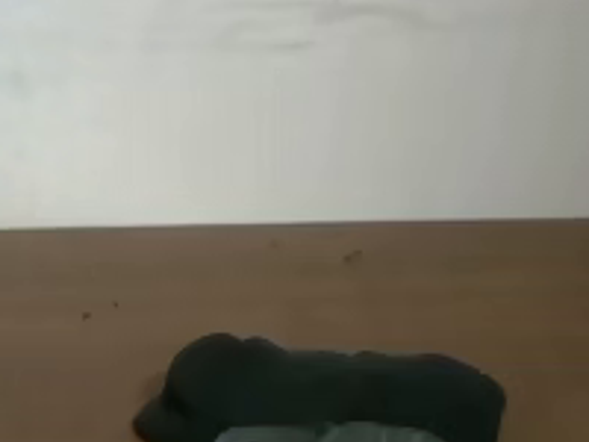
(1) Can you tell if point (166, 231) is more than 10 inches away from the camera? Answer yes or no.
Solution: Yes
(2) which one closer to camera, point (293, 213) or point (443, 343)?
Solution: Point (443, 343)
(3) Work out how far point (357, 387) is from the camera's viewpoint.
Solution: 16.0 inches
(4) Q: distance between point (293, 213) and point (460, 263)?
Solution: 4.3 inches
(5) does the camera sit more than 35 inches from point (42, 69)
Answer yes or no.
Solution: No
